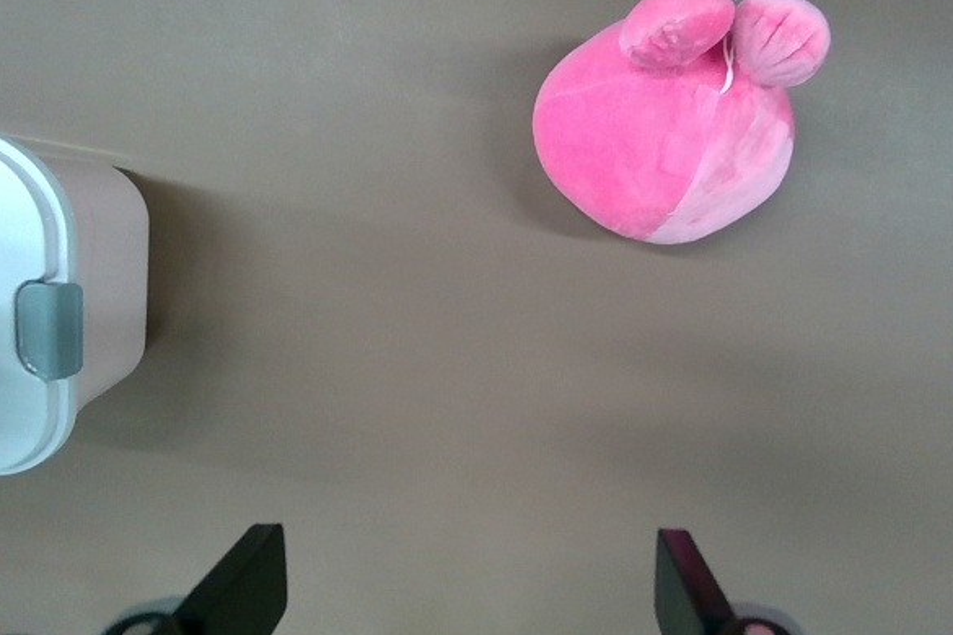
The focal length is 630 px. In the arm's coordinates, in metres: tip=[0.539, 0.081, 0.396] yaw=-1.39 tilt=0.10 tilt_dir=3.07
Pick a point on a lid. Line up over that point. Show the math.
Lid: pixel (38, 297)
Where the gripper would land: (513, 288)
Offset right in the image ≈ -0.306 m
Offset up in the image ≈ 0.022 m
Image right, in the arm's axes = (cos(yaw), sin(yaw)) = (cos(-1.39), sin(-1.39)) = (0.180, -0.984)
Image up, in the arm's axes = (-sin(yaw), cos(yaw)) = (0.984, 0.180)
Move = offset right × image right + offset up × image up = -0.306 × (0.180, -0.984) + 0.022 × (0.984, 0.180) = (-0.033, 0.305) m
Target = tip + move = (0.539, 0.081) + (-0.033, 0.305) = (0.506, 0.386) m
Distance to move = √((-0.033)² + 0.305²) = 0.307 m
Lined up before moving (within 0.02 m)? 0.307 ≥ 0.02, so no
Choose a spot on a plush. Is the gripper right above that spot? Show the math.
Plush: pixel (665, 118)
Where the gripper would land: (513, 288)
Offset right in the image ≈ 0.097 m
Offset up in the image ≈ 0.129 m
Image right, in the arm's axes = (cos(yaw), sin(yaw)) = (cos(-1.39), sin(-1.39)) = (0.180, -0.984)
Image up, in the arm's axes = (-sin(yaw), cos(yaw)) = (0.984, 0.180)
Move = offset right × image right + offset up × image up = 0.097 × (0.180, -0.984) + 0.129 × (0.984, 0.180) = (0.144, -0.072) m
Target = tip + move = (0.539, 0.081) + (0.144, -0.072) = (0.683, 0.009) m
Distance to move = √(0.144² + (-0.072)²) = 0.161 m
Lined up (within 0.02 m)? 0.161 ≥ 0.02, so no
